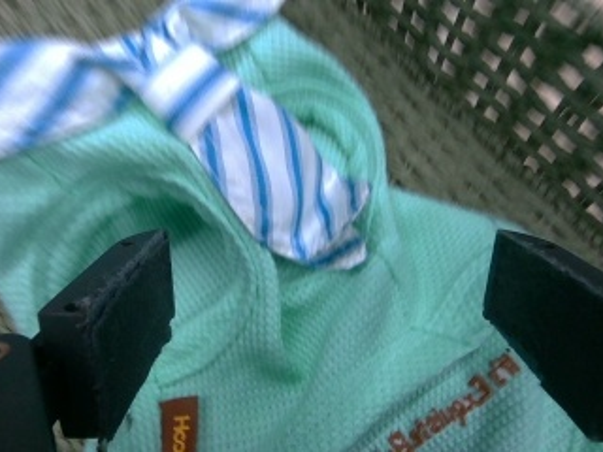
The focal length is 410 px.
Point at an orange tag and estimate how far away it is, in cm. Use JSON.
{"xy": [181, 409], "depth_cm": 13.2}
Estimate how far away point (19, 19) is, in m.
0.183
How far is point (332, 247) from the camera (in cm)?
13.6
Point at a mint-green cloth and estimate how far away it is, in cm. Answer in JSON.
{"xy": [319, 356], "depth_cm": 13.4}
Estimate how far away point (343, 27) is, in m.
0.180
